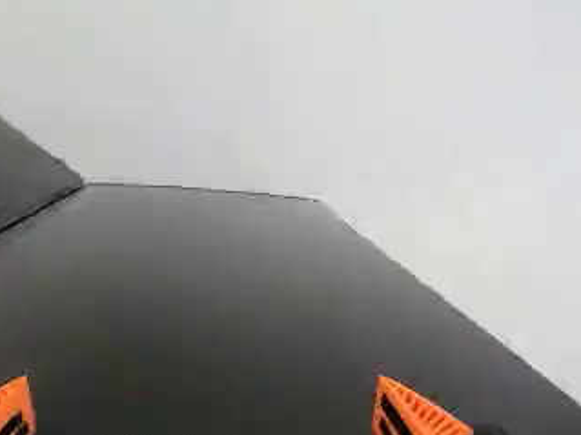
- Relative to the camera, is the spot at (297, 359) nearer than the spot at (193, 306)?
- yes
- Relative to the camera, is the spot at (534, 84) nearer than the spot at (514, 404)?
- no
- Relative to the camera, is the spot at (341, 363) nearer than the spot at (428, 421)?
- no
- Does the gap between the lens and the spot at (31, 59) exceed 40 centimetres?
- yes
- Estimate the true distance between the spot at (31, 59) and the spot at (297, 359). Measure in centimeters.
- approx 80.6 centimetres
